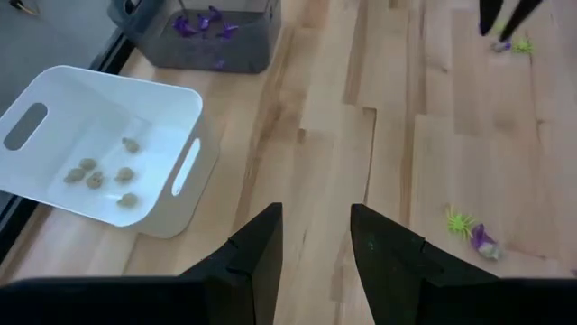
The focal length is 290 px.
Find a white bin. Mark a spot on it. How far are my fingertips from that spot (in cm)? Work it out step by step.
Where the fingertips would meet: pixel (318, 216), depth ≈ 11.0 cm
White bin: pixel (99, 107), depth ≈ 34.6 cm
Ahead = object depth - fingertip depth = 34.6 - 11.0 = 23.6 cm
Right of the fingertips ≈ -23.9 cm
Down from the fingertips ≈ -8.7 cm
Distance = √(ahead² + right² + down²) = √(23.6² + (-23.9)² + (-8.7)²) = 34.7 cm
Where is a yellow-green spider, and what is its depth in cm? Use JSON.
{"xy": [462, 221], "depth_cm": 28.2}
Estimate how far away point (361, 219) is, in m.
0.091
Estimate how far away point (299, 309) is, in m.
0.261
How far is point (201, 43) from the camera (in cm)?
35.1
